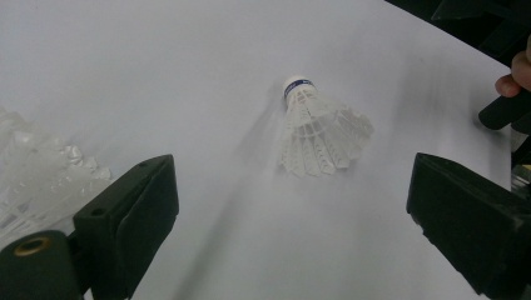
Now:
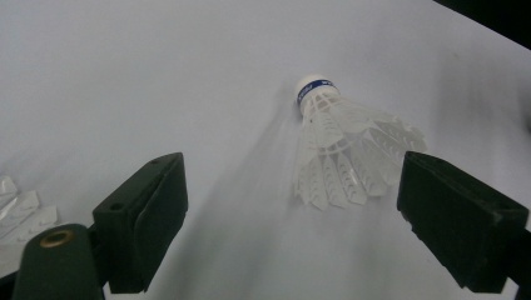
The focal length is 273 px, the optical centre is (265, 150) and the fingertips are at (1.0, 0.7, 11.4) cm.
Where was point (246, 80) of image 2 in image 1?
[244, 78]
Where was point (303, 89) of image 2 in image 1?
[288, 86]
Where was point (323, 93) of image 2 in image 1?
[303, 89]
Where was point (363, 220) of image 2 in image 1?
[331, 185]
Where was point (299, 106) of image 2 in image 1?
[286, 100]
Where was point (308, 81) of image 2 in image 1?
[292, 81]
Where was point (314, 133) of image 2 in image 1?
[292, 119]
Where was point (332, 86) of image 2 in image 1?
[311, 85]
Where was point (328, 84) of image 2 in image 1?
[308, 83]
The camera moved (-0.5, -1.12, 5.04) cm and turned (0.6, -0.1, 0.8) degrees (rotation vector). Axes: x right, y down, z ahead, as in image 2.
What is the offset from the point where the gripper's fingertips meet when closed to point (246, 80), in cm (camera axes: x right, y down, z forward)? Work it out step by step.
In image 1: (244, 78)
Lens distortion: small
With the camera's turn undone = (244, 78) rotated by (-0.6, 0.1, -0.8) degrees = (244, 81)
Disparity in x = 244 - 246 = -2 px, too small to triangulate
Depth ≈ 18.4 cm
Right of the camera = (x - centre x) · depth / focal length = (246 - 265) · 18.4 / 273 = -1.3 cm
Down from the camera = (y - centre y) · depth / focal length = (80 - 150) · 18.4 / 273 = -4.7 cm
Offset = (right, down, depth) - fingertips = (-1.3, -4.7, 18.4) - (1.0, 0.7, 11.4) = (-2.3, -5.4, 7.0) cm
Between the fingers? no
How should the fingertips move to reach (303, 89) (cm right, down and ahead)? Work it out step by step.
In image 1: (288, 86)
Lens distortion: small, but the parallax is too slight for a reliable depth
Depth ≈ 16.8 cm
Right of the camera = (x - centre x) · depth / focal length = (303 - 265) · 16.8 / 273 = 2.3 cm
Down from the camera = (y - centre y) · depth / focal length = (89 - 150) · 16.8 / 273 = -3.8 cm
Offset = (right, down, depth) - fingertips = (2.3, -3.8, 16.8) - (1.0, 0.7, 11.4) = (1.3, -4.5, 5.4) cm
Between the fingers? no
